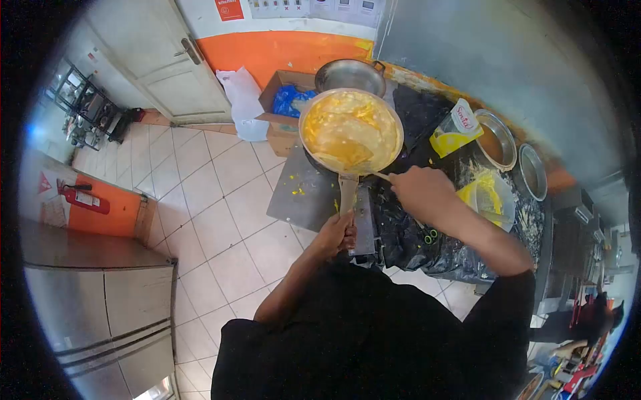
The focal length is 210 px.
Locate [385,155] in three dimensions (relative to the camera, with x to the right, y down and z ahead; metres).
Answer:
(0.156, -0.151, 0.563)

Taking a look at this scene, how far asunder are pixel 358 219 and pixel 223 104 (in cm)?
128.5

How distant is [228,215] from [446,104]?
5.461 ft

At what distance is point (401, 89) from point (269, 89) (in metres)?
0.720

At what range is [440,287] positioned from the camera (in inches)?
53.51

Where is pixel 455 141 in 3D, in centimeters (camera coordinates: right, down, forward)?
(46.8, -25.2, 63.8)

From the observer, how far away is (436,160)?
76.8cm

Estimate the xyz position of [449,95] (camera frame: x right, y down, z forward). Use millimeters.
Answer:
(587, -561, 779)

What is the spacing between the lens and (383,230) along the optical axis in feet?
2.311

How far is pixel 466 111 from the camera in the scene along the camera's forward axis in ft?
1.759

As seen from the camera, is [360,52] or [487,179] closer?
[487,179]

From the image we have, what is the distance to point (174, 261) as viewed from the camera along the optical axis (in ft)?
4.180

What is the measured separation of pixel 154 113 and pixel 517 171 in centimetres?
304.8

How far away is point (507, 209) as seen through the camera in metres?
0.485

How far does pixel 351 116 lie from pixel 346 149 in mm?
115

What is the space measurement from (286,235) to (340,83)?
1.133m

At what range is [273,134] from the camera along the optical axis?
128.1 cm

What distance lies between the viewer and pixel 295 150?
2.491 feet

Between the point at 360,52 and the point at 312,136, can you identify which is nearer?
the point at 312,136

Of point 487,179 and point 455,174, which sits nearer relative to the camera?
point 487,179

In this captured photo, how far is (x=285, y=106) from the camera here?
111.7cm
